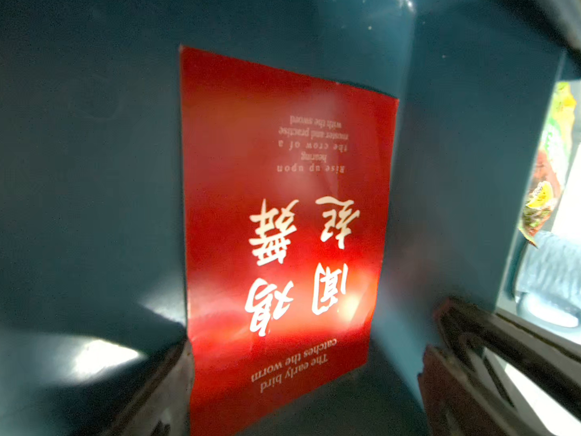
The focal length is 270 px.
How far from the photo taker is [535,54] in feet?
0.261

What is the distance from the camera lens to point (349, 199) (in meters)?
0.117

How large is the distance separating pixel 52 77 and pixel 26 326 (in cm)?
5.4

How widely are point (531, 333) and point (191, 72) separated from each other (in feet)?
0.436

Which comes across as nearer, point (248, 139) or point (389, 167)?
point (248, 139)

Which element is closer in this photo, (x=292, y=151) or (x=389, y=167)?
(x=292, y=151)

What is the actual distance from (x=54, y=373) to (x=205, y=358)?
0.131 feet

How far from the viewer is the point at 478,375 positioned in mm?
88

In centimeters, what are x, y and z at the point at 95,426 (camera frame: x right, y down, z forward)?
(-4.7, 4.8, 7.0)

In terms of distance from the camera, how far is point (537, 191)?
0.214m

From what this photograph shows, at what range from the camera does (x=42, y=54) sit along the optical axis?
2.35 inches

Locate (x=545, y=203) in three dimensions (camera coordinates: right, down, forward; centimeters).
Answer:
(22.8, -1.2, 22.4)

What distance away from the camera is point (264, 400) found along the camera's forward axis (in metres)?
0.119

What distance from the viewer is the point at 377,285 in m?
0.141

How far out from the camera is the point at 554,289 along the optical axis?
0.976 feet

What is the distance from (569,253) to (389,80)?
35.3cm

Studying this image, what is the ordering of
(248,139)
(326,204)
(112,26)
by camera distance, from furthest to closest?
1. (326,204)
2. (248,139)
3. (112,26)

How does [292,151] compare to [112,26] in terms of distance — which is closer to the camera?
[112,26]

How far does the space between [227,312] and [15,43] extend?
0.084m

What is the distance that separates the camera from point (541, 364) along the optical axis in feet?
0.251

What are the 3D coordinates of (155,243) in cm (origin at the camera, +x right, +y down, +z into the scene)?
(-3.9, 0.7, 8.1)

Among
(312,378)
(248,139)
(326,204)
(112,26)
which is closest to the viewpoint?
(112,26)
